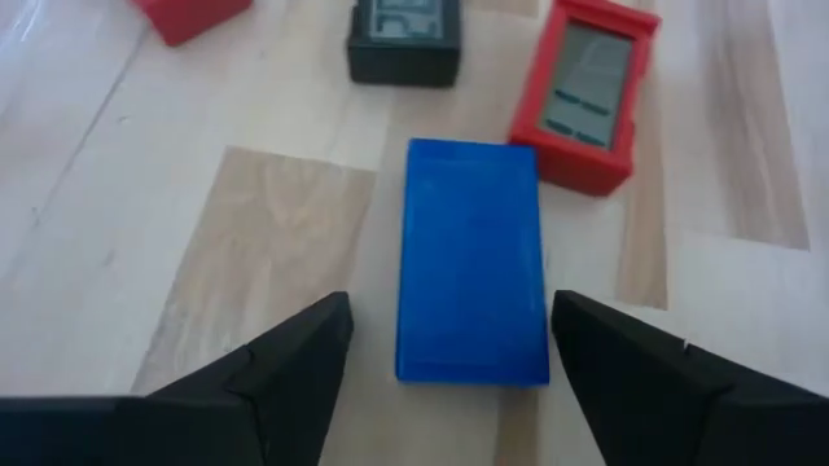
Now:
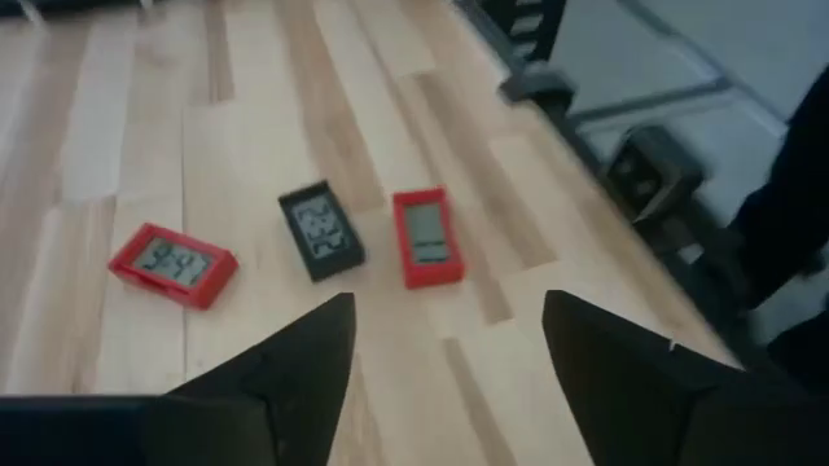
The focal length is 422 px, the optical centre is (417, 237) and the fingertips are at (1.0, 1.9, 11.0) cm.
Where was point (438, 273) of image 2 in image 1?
[575, 158]
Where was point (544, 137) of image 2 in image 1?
out of view
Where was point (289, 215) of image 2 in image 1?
out of view
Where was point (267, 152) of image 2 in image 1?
out of view
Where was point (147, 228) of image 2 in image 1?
out of view
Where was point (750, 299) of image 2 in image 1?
out of view
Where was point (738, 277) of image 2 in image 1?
out of view
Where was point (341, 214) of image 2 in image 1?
out of view
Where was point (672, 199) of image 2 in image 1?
out of view
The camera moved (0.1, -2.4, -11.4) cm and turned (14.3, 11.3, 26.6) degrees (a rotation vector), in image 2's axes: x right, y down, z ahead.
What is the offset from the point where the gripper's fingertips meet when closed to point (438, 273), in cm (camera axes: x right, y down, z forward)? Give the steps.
Match in image 1: (575, 158)
Lens distortion: small
With the camera's turn undone = (575, 158) rotated by (-14.3, -11.3, -26.6) degrees = (460, 223)
Shift in y = 223 − 273 = -50 px
Pixels from centre = 223 − 237 = -14 px
Depth = (focal length × move down − pixels from centre × move ahead) ÷ shift = (422 × (-2.4) − (-14) × (-11.4)) ÷ (-50) = (-1012.8 − 159.6) ÷ (-50) = -1172.4 ÷ (-50) = 23.4 cm
Right of the camera = (x − centre x) × depth ÷ focal length = (438 − 417) × 23.4 ÷ 422 = 1.2 cm
Down from the camera = (y − centre y) × depth ÷ focal length = (273 − 237) × 23.4 ÷ 422 = 2.0 cm
Offset = (right, down, depth) − fingertips = (1.2, 2.0, 23.4) − (1.0, 1.9, 11.0) = (0.2, 0.1, 12.4) cm
If I closed now, would that point be between the fingertips? no
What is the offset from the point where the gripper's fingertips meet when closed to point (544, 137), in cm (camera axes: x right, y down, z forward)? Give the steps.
Match in image 1: out of view, so can't triangulate
Depth ≈ 32.7 cm
Right of the camera = (x − centre x) × depth ÷ focal length = (544 − 417) × 32.7 ÷ 422 = 9.8 cm
Down from the camera = (y − centre y) × depth ÷ focal length = (137 − 237) × 32.7 ÷ 422 = -7.7 cm
Offset = (right, down, depth) − fingertips = (9.8, -7.7, 32.7) − (1.0, 1.9, 11.0) = (8.8, -9.6, 21.7) cm
If I closed now, would that point be between the fingertips? no
